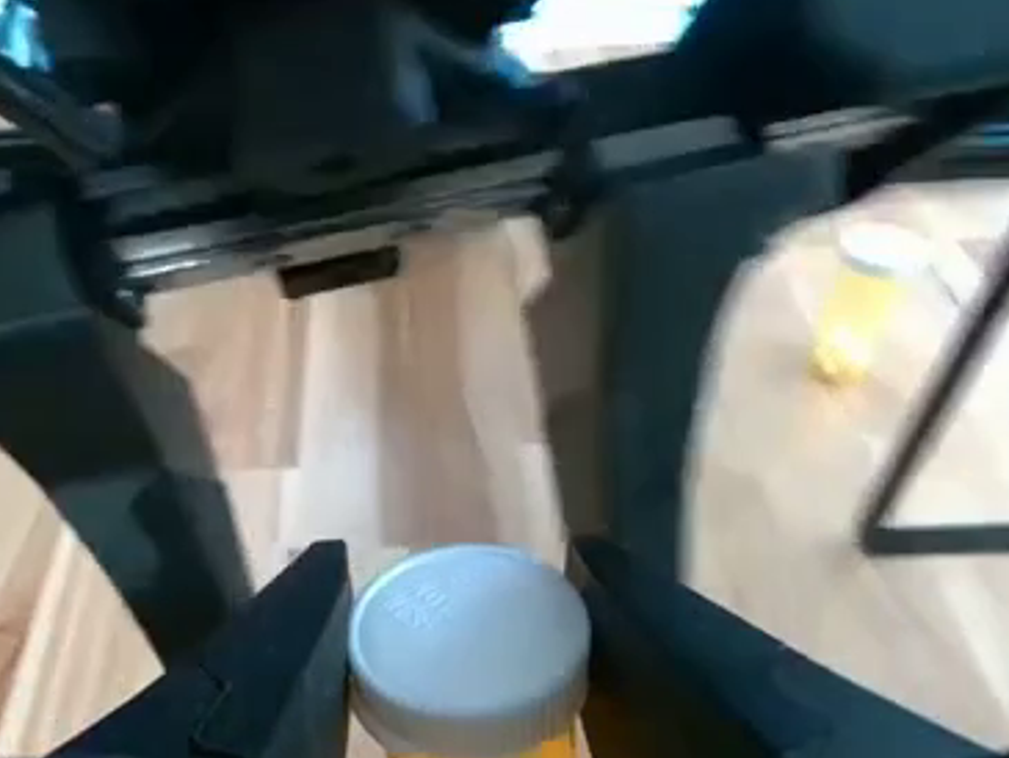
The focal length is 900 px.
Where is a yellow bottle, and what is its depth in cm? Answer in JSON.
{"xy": [877, 244], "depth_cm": 34.6}
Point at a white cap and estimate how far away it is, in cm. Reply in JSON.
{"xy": [465, 640], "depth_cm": 9.3}
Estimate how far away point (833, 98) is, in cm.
11.5
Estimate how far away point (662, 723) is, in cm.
7.5
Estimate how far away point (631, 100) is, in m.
0.131
